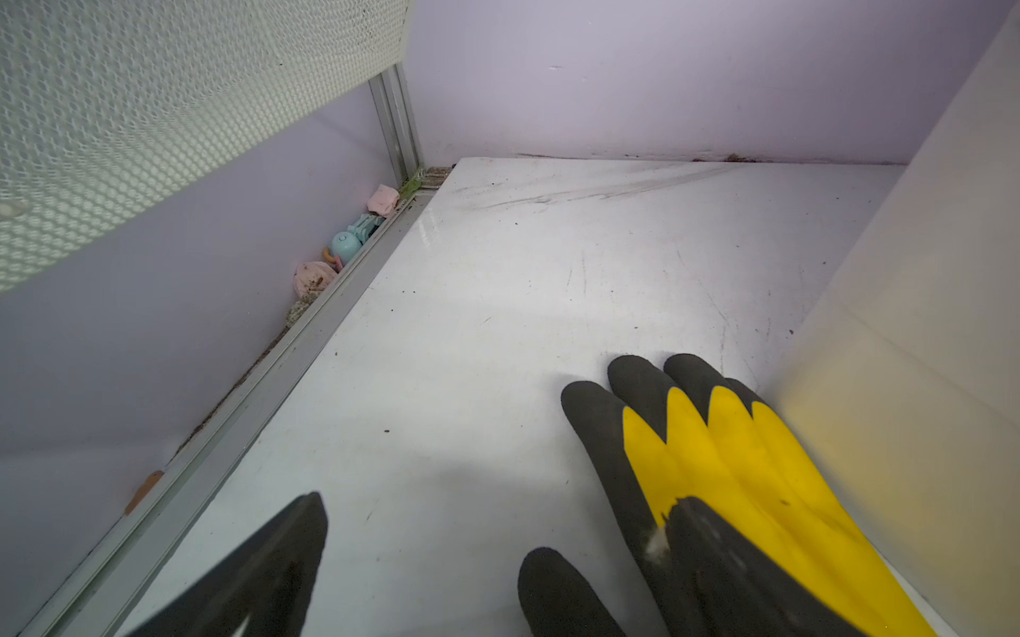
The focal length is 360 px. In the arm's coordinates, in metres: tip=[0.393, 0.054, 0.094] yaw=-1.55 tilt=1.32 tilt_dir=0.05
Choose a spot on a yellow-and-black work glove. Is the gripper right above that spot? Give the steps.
Yellow-and-black work glove: pixel (745, 457)
Spot straight below the gripper: (518, 585)
Error right in the picture ≈ 0.098 m
Error up in the picture ≈ 0.037 m
Picture right, in the arm's axes = (cos(yaw), sin(yaw)) = (cos(-1.55), sin(-1.55)) = (0.021, -1.000)
Picture up, in the arm's axes = (-sin(yaw), cos(yaw)) = (1.000, 0.021)
Move = error right × picture right + error up × picture up = 0.098 × (0.021, -1.000) + 0.037 × (1.000, 0.021) = (0.039, -0.097) m
Goal = tip + move = (0.393, 0.054) + (0.039, -0.097) = (0.432, -0.043) m
Distance to move = √(0.039² + (-0.097)²) = 0.105 m
Lined up (within 0.02 m)? 0.105 ≥ 0.02, so no
